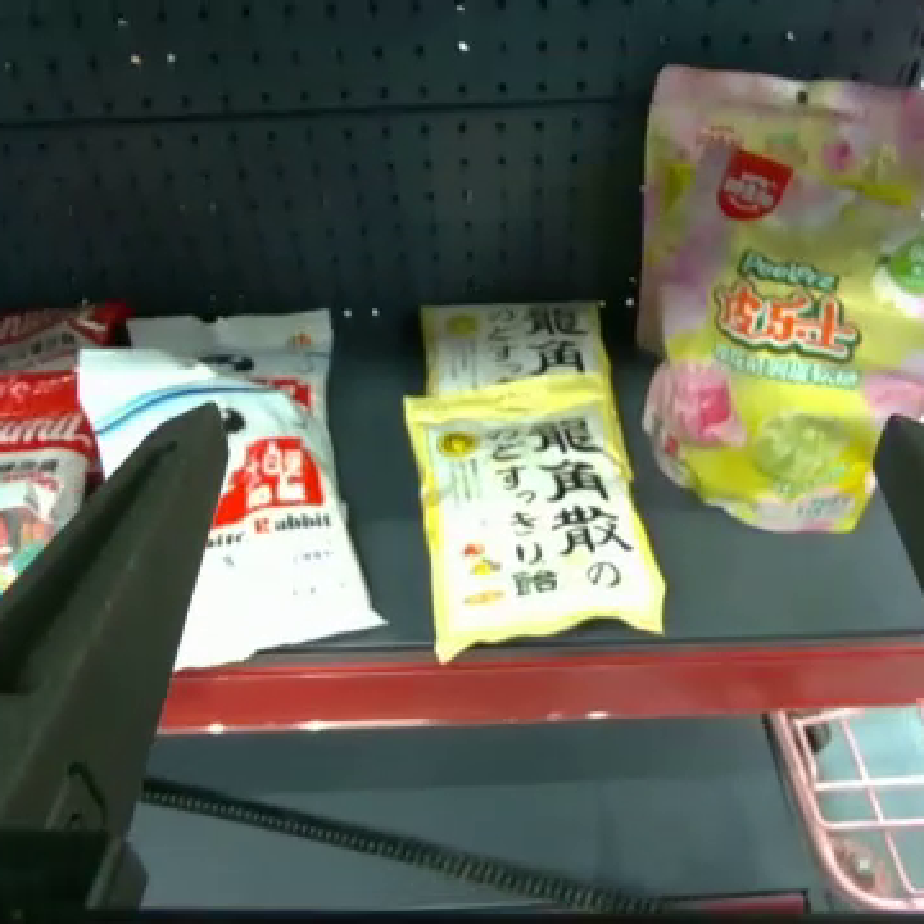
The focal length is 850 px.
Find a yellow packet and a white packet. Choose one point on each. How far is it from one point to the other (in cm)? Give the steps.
Yellow packet: at (537, 540), depth ≈ 45.8 cm
White packet: at (281, 594), depth ≈ 42.2 cm
Offset across the image ≈ 13.2 cm
Depth offset = 45.8 - 42.2 = 3.6 cm
Total distance = √(offset across the image² + depth offset²) = √(13.2² + 3.6²) = 13.7 cm
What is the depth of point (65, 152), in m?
0.51
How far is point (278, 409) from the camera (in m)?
0.47
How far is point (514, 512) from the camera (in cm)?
47.0
